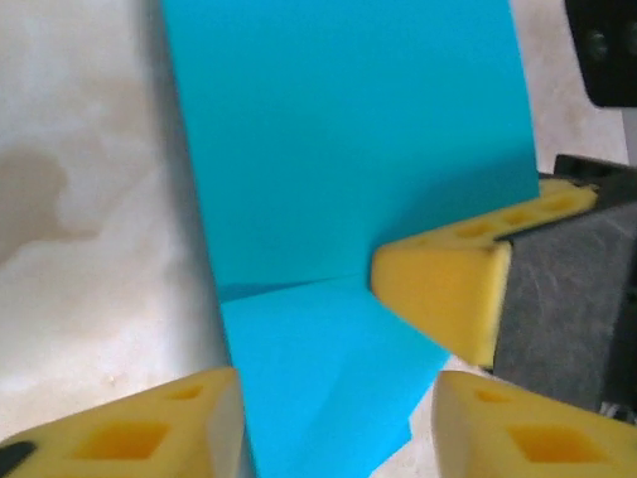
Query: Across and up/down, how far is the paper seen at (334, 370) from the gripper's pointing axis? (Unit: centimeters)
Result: left: 0.1 centimeters, down: 3.5 centimeters
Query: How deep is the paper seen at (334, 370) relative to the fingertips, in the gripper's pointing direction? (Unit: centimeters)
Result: 4.3 centimeters
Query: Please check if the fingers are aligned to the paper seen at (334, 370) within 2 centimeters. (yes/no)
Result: no
